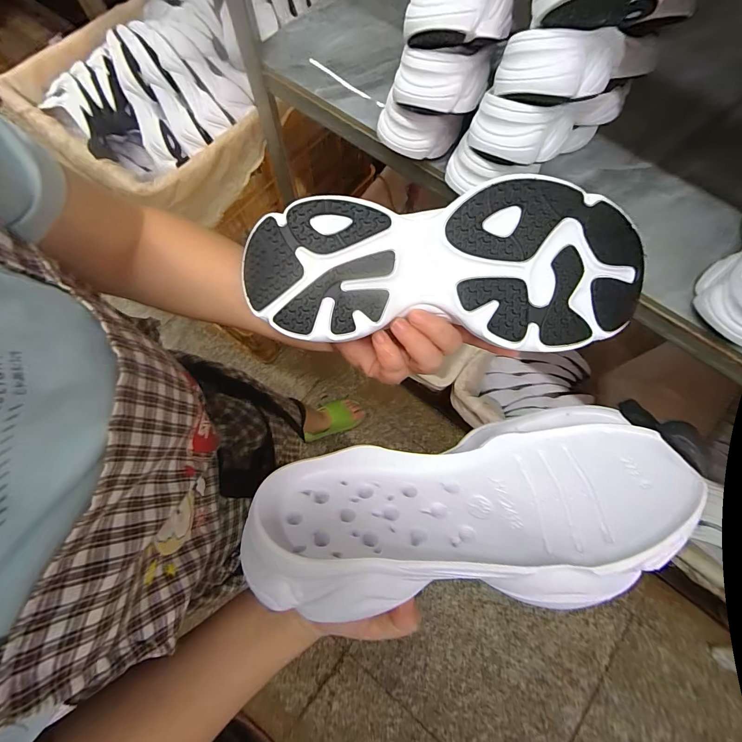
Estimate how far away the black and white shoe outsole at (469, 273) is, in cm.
25.4
